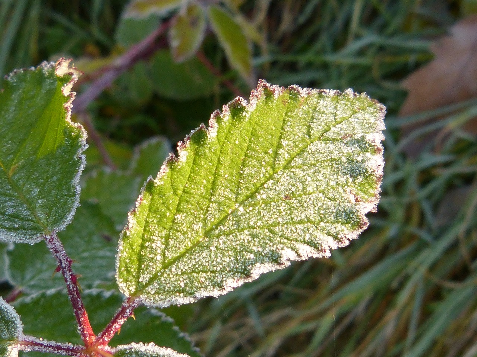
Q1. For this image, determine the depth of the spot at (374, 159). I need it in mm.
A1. Maybe 108 millimetres.

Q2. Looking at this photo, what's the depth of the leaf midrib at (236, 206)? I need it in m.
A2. 0.111 metres from the camera.

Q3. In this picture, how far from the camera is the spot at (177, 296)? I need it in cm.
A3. Close to 11.2 centimetres.

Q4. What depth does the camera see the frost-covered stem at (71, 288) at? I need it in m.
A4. The frost-covered stem at (71, 288) sits about 0.112 metres away.

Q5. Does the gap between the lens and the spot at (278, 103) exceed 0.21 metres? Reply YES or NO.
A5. NO

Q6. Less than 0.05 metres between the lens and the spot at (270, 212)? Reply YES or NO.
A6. NO

